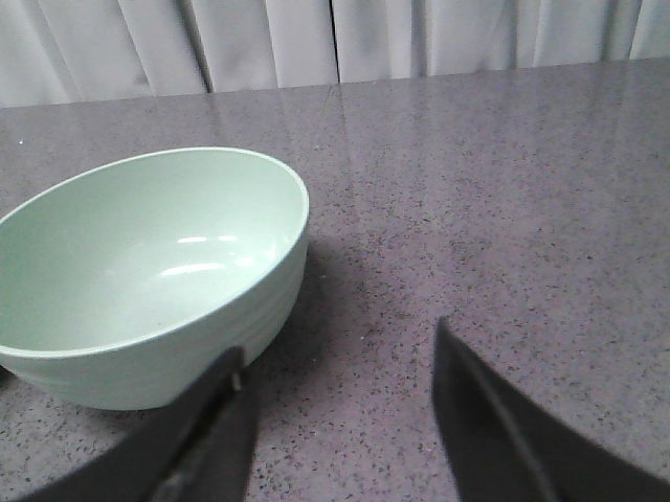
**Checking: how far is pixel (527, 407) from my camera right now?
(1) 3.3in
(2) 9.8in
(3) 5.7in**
1

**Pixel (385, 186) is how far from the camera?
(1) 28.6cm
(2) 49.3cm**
2

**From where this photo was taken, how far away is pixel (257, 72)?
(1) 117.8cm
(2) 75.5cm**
2

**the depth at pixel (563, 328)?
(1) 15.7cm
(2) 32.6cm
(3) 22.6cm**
2

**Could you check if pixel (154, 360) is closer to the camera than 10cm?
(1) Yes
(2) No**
2

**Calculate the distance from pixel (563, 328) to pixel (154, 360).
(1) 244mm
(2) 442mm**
1

